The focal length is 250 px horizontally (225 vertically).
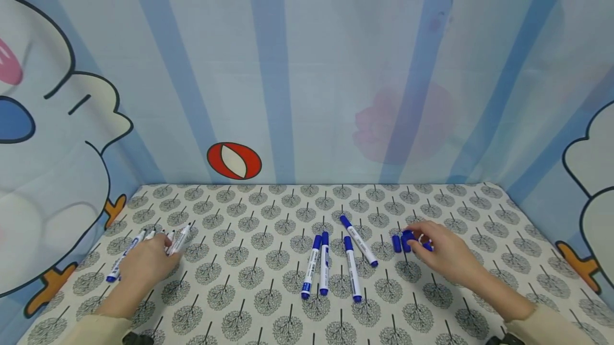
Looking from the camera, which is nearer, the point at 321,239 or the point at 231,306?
the point at 231,306

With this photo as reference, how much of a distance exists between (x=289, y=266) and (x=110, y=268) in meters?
0.355

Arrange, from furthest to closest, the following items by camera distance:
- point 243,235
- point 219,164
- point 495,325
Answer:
point 219,164 → point 243,235 → point 495,325

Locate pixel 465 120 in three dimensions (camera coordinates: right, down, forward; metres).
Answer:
(0.352, -0.129, 0.554)

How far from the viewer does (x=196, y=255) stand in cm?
52.3

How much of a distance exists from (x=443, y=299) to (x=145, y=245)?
53.4cm

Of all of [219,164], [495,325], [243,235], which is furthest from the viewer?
[219,164]

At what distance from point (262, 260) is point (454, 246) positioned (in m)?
0.354

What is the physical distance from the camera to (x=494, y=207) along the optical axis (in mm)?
629

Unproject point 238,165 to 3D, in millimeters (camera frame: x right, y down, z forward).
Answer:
(-184, -21, 658)

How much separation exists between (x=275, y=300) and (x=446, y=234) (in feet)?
1.062

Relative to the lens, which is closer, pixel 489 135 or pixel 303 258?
pixel 303 258

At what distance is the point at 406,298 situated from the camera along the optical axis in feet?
1.486

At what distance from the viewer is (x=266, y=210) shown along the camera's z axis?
61.9 centimetres

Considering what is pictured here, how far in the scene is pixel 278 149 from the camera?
0.616 metres

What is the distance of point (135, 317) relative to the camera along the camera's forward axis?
42.5 centimetres

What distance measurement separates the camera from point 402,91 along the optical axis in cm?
50.5

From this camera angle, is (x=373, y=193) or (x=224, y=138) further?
(x=373, y=193)

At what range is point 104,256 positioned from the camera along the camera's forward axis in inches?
20.39

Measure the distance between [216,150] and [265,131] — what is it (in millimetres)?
147

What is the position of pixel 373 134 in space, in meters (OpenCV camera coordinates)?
(0.157, -0.101, 0.592)

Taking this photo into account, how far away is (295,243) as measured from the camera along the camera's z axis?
0.546 m

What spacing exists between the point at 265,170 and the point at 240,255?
24.8cm
